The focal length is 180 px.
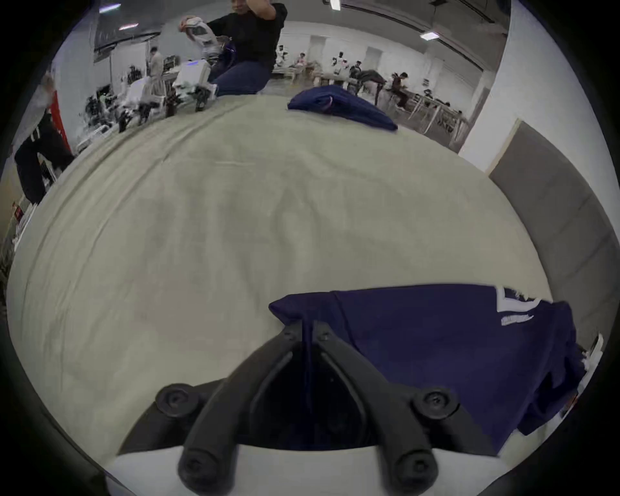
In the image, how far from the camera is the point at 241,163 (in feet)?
0.755

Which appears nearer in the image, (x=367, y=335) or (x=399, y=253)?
(x=367, y=335)

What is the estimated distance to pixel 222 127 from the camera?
0.308 m

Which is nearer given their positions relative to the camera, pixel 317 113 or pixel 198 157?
pixel 198 157

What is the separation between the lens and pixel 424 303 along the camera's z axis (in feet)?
0.418

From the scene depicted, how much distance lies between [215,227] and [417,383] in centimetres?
22.3

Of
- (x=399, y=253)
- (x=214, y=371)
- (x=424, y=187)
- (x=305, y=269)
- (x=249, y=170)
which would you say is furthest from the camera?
(x=424, y=187)

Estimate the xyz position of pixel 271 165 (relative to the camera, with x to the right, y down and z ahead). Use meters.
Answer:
(-0.054, -0.115, 0.235)

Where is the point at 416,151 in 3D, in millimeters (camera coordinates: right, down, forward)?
(290, -266, 405)

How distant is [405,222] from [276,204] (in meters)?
0.160

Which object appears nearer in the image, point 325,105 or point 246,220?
point 246,220

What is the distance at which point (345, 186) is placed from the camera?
232 mm

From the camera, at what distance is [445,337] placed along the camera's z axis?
0.118 meters

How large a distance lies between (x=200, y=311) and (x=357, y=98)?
685 mm

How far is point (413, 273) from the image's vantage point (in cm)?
17.2

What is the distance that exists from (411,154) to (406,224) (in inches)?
11.66

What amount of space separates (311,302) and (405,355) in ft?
0.268

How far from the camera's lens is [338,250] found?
173 mm

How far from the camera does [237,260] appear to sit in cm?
15.0

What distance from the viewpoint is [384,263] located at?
17.3 centimetres

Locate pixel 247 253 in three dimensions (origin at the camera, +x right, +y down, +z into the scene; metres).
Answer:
(-0.055, 0.004, 0.155)

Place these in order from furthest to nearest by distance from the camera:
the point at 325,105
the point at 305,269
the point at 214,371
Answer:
the point at 325,105 > the point at 305,269 > the point at 214,371

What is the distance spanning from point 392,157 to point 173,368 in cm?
45.6
